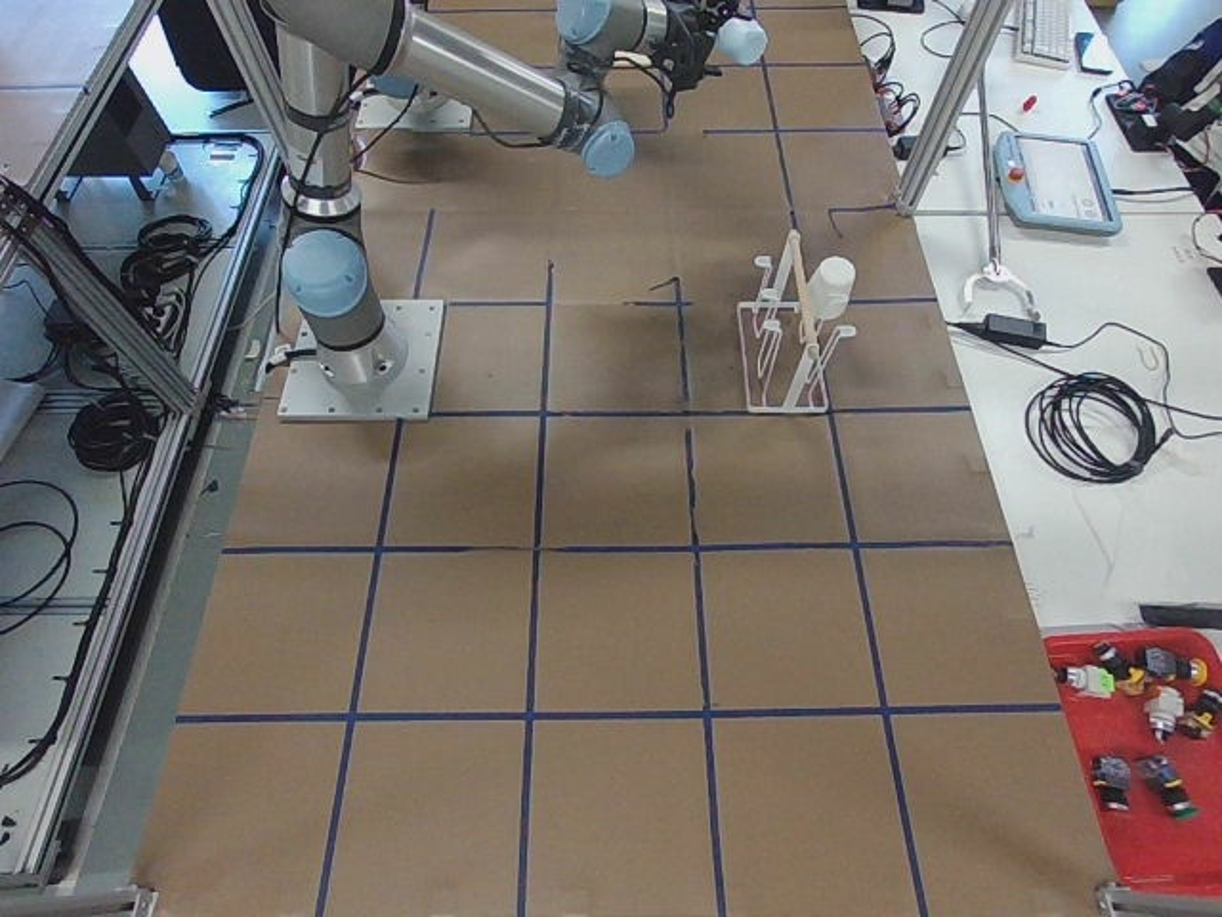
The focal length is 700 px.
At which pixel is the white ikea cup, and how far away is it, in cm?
(831, 287), 112.0 cm
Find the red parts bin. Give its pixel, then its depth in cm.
(1148, 847), 92.1 cm
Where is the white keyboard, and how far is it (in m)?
(1049, 41), 1.766 m
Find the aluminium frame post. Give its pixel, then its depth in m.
(978, 41), 1.102 m
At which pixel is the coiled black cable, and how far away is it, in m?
(1093, 426), 1.242 m
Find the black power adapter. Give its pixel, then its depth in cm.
(1007, 329), 133.4 cm
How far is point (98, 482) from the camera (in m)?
1.86
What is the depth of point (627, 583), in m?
1.03
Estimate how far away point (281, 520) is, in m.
1.09
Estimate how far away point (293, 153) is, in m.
1.01
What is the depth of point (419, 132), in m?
1.53
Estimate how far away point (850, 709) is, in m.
0.94
